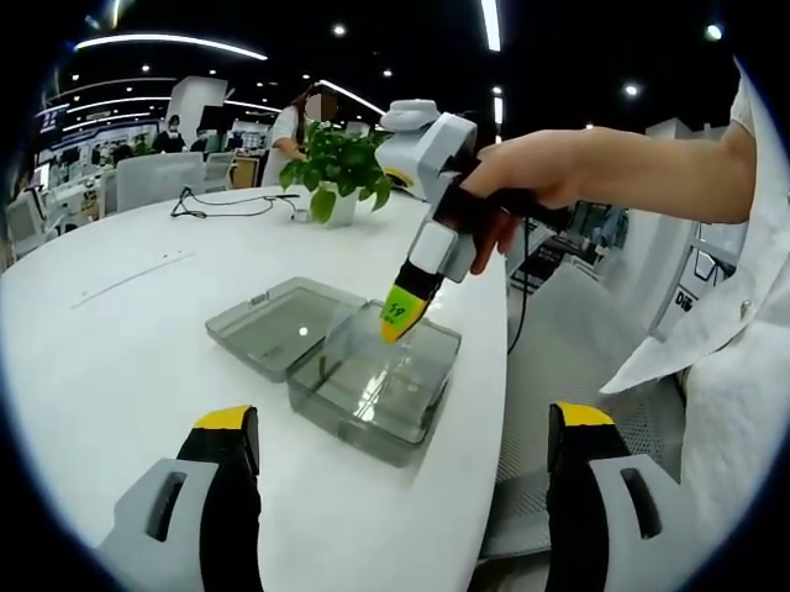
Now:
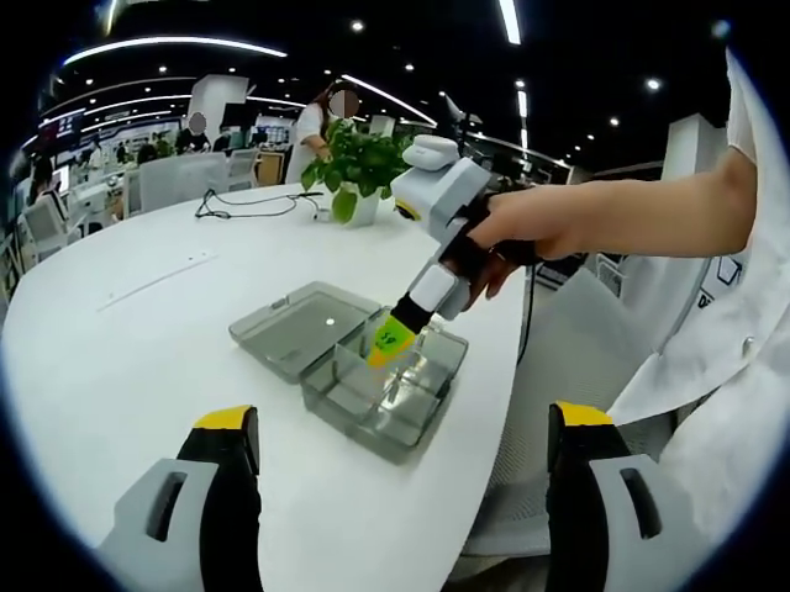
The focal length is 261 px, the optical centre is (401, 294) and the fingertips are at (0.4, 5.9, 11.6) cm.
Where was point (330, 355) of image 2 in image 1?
[316, 351]
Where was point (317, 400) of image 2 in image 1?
[305, 398]
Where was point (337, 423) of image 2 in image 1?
[328, 423]
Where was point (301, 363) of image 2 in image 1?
[286, 360]
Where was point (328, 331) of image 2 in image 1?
[313, 327]
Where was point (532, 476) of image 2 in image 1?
[530, 473]
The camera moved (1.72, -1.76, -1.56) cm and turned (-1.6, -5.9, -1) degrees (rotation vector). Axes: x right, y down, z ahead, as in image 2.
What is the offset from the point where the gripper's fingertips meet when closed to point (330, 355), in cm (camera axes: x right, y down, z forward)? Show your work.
Same point in image 1: (316, 351)
Lens distortion: small
Without the rotation = (316, 351) rotated by (1.6, 5.9, 1) degrees = (344, 341)
Parallax in x = 344 − 330 = 14 px
Pixels from centre = 344 − 401 = -57 px
Depth = (focal length × move right − pixels from centre × move ahead) ÷ parallax = (261 × 1.72 − (-57) × (-1.56)) ÷ 14 = (448.92 − 88.92) ÷ 14 = 360 ÷ 14 = 25.7 cm
Right of the camera ≈ -7.3 cm
Down from the camera ≈ 6.4 cm
From the fingertips = (right, down, depth) − fingertips = (-7.3, 6.4, 25.7) − (0.4, 5.9, 11.6) = (-7.7, 0.5, 14.1) cm
If I closed now, would that point be between the fingertips? no
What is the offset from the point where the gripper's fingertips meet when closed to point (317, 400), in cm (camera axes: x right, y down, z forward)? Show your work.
Same point in image 1: (305, 398)
Lens distortion: too large to triangulate
Depth by eye ≈ 20.0 cm
Right of the camera ≈ -7.1 cm
Down from the camera ≈ 9.0 cm
From the fingertips = (right, down, depth) − fingertips = (-7.1, 9.0, 20.0) − (0.4, 5.9, 11.6) = (-7.5, 3.1, 8.4) cm
If I closed now, would that point be between the fingertips? no
